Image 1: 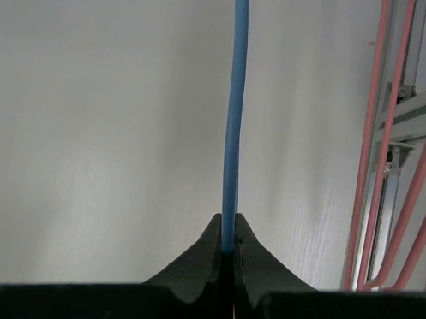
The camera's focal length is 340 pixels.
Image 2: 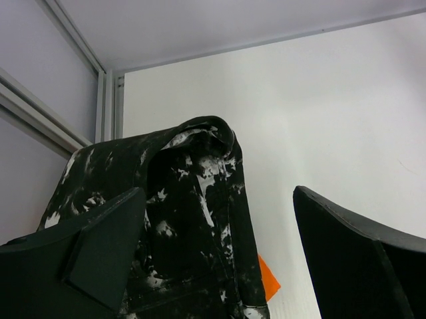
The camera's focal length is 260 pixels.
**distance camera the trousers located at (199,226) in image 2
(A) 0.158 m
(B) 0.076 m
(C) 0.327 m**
C

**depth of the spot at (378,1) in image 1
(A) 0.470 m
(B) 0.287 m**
A

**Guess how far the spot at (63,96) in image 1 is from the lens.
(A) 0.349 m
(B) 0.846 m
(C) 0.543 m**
C

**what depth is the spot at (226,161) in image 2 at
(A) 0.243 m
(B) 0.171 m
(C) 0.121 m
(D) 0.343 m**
D

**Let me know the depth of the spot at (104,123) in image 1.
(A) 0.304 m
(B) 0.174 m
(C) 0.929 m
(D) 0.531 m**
D

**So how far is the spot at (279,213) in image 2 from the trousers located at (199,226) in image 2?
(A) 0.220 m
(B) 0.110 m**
A

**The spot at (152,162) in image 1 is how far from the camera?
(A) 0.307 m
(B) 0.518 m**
B

